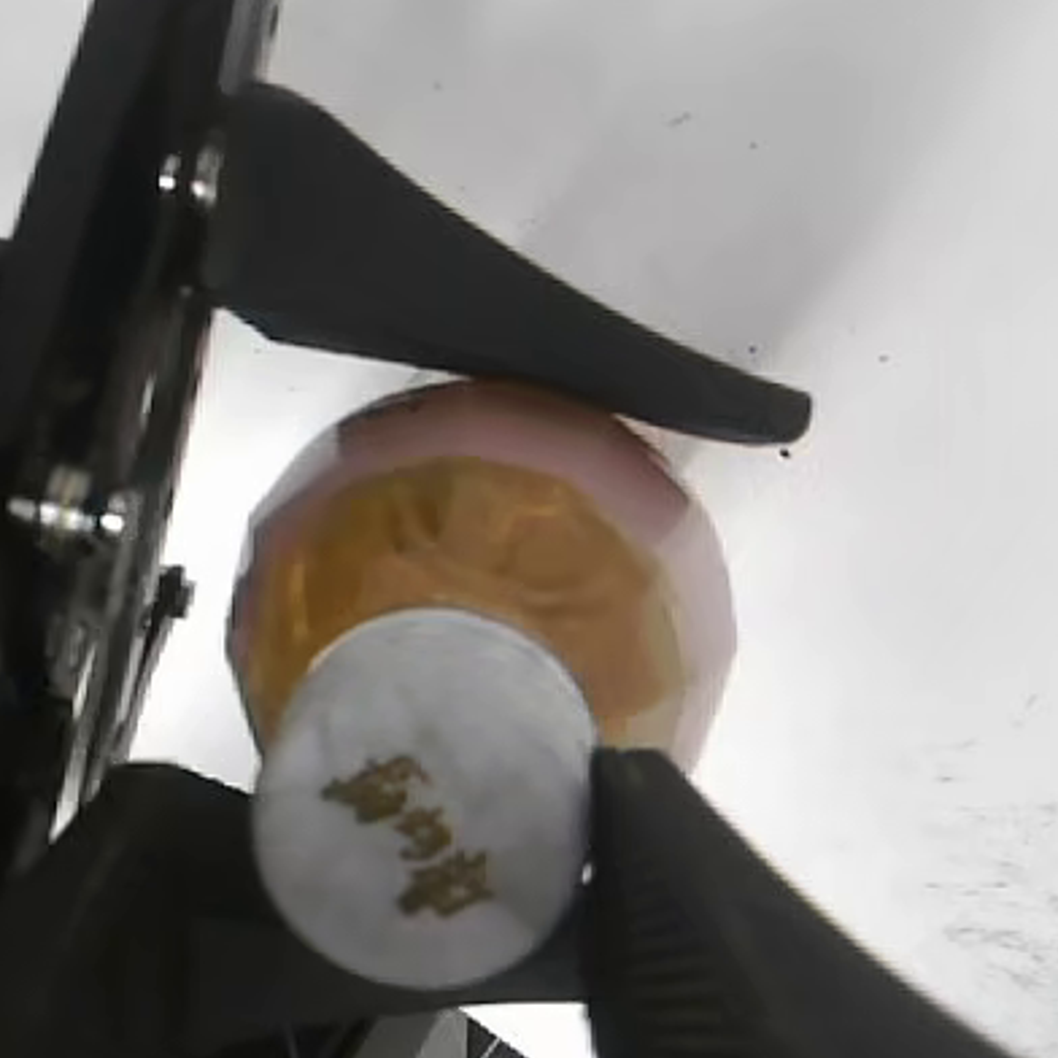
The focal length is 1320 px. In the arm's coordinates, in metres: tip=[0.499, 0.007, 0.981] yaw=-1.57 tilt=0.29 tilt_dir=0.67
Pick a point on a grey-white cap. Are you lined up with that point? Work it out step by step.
Grey-white cap: at (427, 765)
Where the gripper would land: (387, 857)
Offset right in the image ≈ 0.005 m
Offset up in the image ≈ 0.013 m
Image right, in the arm's axes = (cos(yaw), sin(yaw)) = (cos(-1.57), sin(-1.57)) = (0.001, -1.000)
Image up, in the arm's axes = (-sin(yaw), cos(yaw)) = (1.000, 0.001)
Move = offset right * image right + offset up * image up = 0.005 * (0.001, -1.000) + 0.013 * (1.000, 0.001) = (0.013, -0.005) m
Target = tip + move = (0.499, 0.007) + (0.013, -0.005) = (0.512, 0.002) m
Length of the move = sqrt(0.013^2 + (-0.005)^2) = 0.014 m
Lined up (within 0.02 m)? 0.014 < 0.02, so yes
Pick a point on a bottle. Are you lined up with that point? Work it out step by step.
Bottle: at (481, 595)
Where the gripper would land: (387, 857)
Offset right in the image ≈ 0.006 m
Offset up in the image ≈ 0.019 m
Image right, in the arm's axes = (cos(yaw), sin(yaw)) = (cos(-1.57), sin(-1.57)) = (0.001, -1.000)
Image up, in the arm's axes = (-sin(yaw), cos(yaw)) = (1.000, 0.001)
Move = offset right * image right + offset up * image up = 0.006 * (0.001, -1.000) + 0.019 * (1.000, 0.001) = (0.019, -0.006) m
Target = tip + move = (0.499, 0.007) + (0.019, -0.006) = (0.518, 0.001) m
Length of the move = sqrt(0.019^2 + (-0.006)^2) = 0.01992 m
Lined up (within 0.02 m)? 0.01992 < 0.02, so yes
